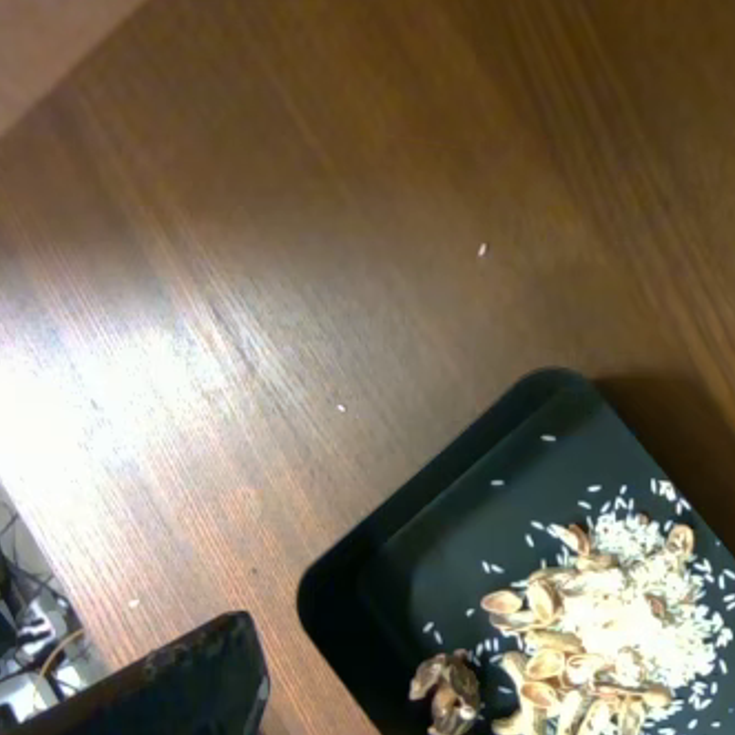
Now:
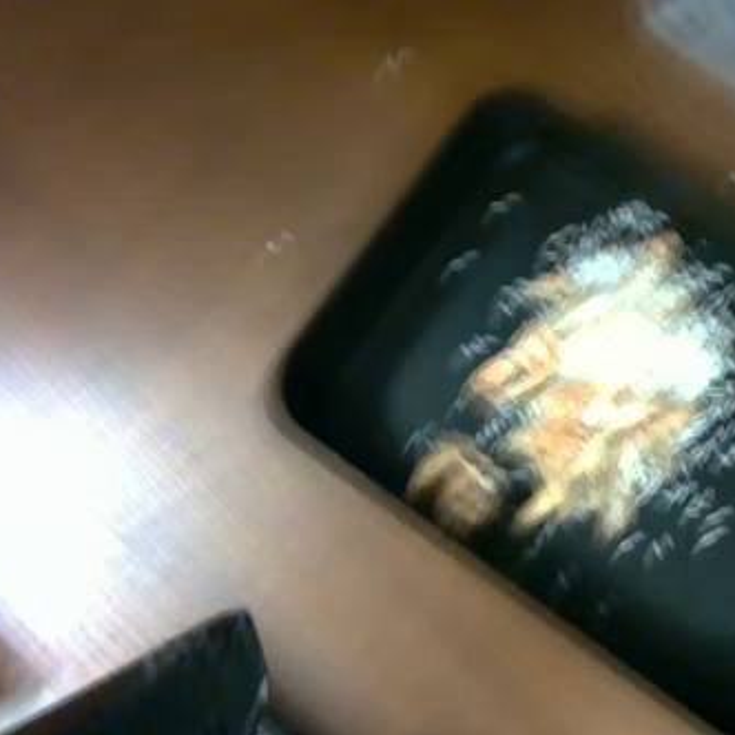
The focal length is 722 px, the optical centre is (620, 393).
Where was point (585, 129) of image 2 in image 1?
[655, 380]
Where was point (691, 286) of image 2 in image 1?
[705, 582]
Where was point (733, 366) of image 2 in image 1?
[721, 669]
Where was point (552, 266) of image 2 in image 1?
[583, 518]
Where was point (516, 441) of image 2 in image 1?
[509, 665]
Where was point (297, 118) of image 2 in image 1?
[389, 284]
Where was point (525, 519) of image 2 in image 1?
[501, 732]
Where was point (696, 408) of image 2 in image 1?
[676, 695]
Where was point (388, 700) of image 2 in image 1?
out of view
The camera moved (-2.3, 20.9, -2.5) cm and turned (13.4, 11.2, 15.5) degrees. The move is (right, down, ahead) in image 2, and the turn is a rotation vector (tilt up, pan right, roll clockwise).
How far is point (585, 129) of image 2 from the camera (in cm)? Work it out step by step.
In image 1: (655, 380)
Lens distortion: small
Without the rotation = (655, 380) rotated by (-13.4, -11.2, -15.5) degrees = (532, 561)
Shift in y = 561 - 129 = 432 px
Pixels from centre = 561 - 393 = 168 px
Depth = (focal length * move down - pixels from centre * move ahead) / shift = (722 * 20.9 - 168 * (-2.5)) / 432 = (15089.8 - (-420)) / 432 = 15509.8 / 432 = 35.9 cm
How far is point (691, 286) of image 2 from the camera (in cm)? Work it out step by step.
In image 1: (705, 582)
Lens distortion: small
Without the rotation = (705, 582) rotated by (-13.4, -11.2, -15.5) degrees = (641, 759)
Shift in y = 759 - 286 = 473 px
Pixels from centre = 759 - 393 = 366 px
Depth = (focal length * move down - pixels from centre * move ahead) / shift = (722 * 20.9 - 366 * (-2.5)) / 473 = (15089.8 - (-915)) / 473 = 16004.8 / 473 = 33.8 cm
